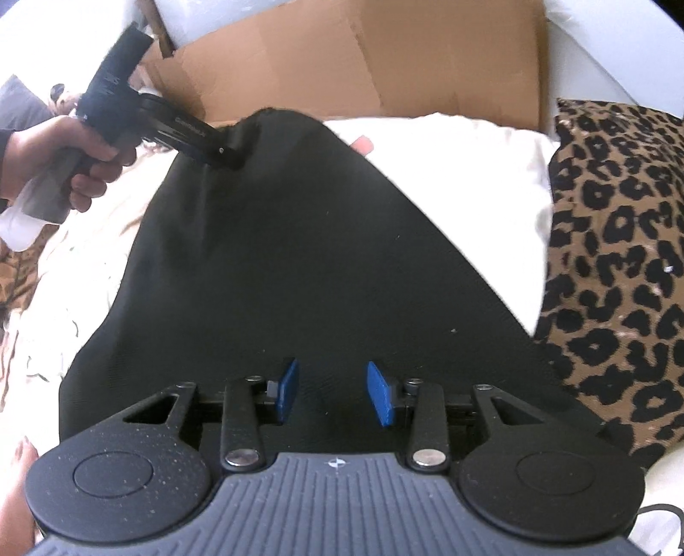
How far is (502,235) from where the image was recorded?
224 millimetres

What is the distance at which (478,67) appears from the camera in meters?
0.281

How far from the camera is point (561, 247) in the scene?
0.152 m

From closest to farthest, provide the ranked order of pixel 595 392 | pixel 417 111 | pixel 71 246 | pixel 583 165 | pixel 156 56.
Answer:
pixel 595 392
pixel 583 165
pixel 417 111
pixel 71 246
pixel 156 56

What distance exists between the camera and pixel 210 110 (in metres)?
0.665

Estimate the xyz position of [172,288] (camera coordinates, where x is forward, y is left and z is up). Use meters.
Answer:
(0.265, 0.155, 0.002)

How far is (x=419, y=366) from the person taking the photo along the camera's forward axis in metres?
0.172

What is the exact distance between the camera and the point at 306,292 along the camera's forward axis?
22.7 cm

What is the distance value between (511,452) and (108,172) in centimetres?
28.6

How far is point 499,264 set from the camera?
0.211 metres

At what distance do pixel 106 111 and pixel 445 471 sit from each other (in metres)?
0.278

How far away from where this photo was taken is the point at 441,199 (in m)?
0.268

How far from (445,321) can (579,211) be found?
0.111 meters

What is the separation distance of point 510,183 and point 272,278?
0.755 feet

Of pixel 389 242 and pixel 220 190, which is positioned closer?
pixel 389 242

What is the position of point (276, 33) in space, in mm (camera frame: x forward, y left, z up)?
(394, 106, 434)

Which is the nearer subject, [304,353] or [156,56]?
[304,353]

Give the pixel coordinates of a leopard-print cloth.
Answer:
(615,264)
